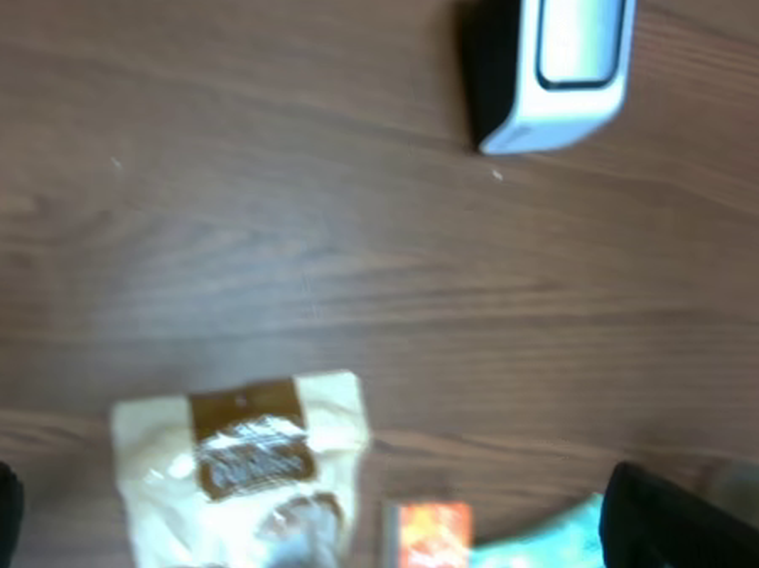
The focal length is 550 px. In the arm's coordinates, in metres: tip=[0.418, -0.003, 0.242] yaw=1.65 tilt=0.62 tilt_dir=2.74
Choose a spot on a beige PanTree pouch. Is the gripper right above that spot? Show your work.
Beige PanTree pouch: pixel (238, 457)
Spot straight below the gripper: (170, 388)
Error right in the picture: about 0.038 m
Error up in the picture: about -0.039 m
Picture right, in the arm's axes = (cos(yaw), sin(yaw)) = (cos(1.65), sin(1.65)) = (-0.079, 0.997)
Picture up, in the arm's axes = (-sin(yaw), cos(yaw)) = (-0.997, -0.079)
Move = error right * picture right + error up * picture up = 0.038 * (-0.079, 0.997) + (-0.039) * (-0.997, -0.079) = (0.036, 0.041) m
New position = tip + move = (0.418, -0.003) + (0.036, 0.041) = (0.454, 0.038) m
Distance to move = sqrt(0.036^2 + 0.041^2) = 0.055 m
Lined up (within 0.02 m)? 0.055 >= 0.02, so no
